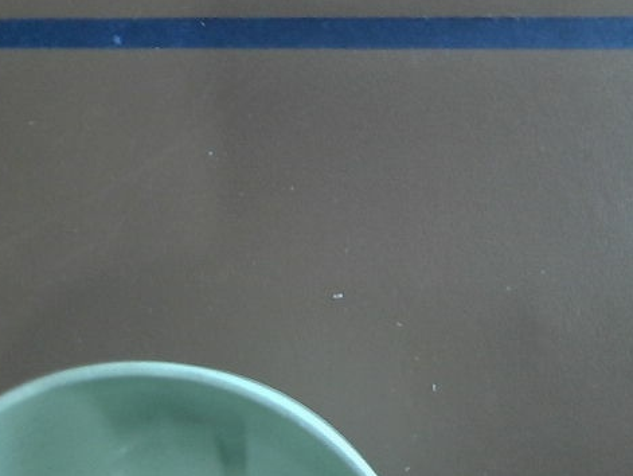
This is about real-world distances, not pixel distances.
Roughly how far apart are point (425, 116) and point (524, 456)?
108 millimetres

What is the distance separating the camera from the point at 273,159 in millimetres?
196

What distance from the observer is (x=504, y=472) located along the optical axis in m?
0.185

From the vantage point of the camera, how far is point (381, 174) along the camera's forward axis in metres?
0.192

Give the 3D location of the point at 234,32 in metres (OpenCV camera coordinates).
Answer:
(-0.026, -0.065, 0.198)

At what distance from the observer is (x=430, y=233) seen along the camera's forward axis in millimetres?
190

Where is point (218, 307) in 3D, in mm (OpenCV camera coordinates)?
(-31, 22, 196)

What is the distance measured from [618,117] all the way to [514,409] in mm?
94

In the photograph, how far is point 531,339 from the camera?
0.186 m

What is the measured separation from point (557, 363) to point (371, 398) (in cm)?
5.7

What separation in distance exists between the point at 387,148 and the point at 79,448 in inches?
4.86

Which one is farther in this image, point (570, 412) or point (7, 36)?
point (7, 36)

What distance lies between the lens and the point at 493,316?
18.7 centimetres

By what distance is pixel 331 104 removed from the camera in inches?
7.65

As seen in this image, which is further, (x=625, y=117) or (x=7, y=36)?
(x=7, y=36)

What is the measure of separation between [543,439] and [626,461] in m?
0.025

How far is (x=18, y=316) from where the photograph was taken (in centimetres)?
20.2

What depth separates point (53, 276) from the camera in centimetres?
20.2

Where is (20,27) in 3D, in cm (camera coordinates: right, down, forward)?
(-9.6, -6.8, 20.5)

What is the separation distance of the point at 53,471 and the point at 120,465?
0.018 m
